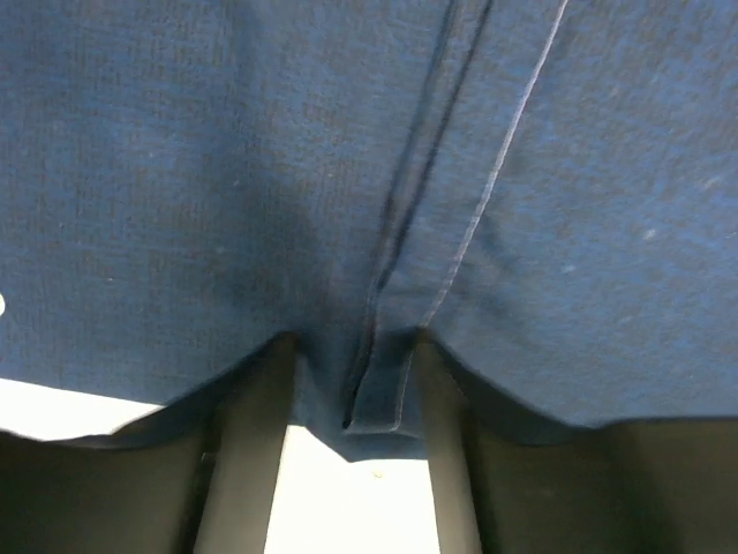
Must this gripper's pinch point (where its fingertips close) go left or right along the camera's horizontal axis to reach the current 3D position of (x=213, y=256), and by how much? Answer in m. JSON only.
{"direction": "left", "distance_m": 0.036}

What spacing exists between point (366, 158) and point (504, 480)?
8.0 cm

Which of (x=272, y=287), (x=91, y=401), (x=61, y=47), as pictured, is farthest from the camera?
(x=91, y=401)

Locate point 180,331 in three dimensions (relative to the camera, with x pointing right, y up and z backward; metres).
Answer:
(-0.054, -0.015, -0.129)

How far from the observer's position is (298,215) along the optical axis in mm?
113

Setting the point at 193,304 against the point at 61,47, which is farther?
the point at 193,304

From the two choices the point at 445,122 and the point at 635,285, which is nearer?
the point at 445,122

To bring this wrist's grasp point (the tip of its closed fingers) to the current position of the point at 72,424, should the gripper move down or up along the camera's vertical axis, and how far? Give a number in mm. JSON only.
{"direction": "down", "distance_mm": 33}

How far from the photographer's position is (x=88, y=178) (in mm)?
109

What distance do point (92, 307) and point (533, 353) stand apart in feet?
0.414

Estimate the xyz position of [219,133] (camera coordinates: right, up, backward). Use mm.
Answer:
(-35, 34, -106)

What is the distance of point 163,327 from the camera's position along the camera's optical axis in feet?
0.421

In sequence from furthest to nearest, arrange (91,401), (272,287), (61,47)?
(91,401) → (272,287) → (61,47)

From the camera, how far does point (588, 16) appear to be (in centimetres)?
9.6

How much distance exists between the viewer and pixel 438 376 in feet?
0.328

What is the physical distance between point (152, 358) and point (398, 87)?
0.101 meters

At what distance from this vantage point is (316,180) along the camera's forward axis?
0.109 meters

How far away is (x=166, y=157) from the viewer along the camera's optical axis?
108mm

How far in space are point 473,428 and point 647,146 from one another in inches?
3.34

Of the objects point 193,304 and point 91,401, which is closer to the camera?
point 193,304

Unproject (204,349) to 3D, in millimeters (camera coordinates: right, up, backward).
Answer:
(-48, -20, -132)

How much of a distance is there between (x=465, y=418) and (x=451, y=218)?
5.3cm

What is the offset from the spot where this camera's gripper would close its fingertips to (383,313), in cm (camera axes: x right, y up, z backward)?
(0.9, 1.0, 2.5)

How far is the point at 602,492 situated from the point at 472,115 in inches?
3.53

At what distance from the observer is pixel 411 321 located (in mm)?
127

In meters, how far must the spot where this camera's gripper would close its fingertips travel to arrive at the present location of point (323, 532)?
0.084

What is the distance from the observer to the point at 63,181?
0.109m
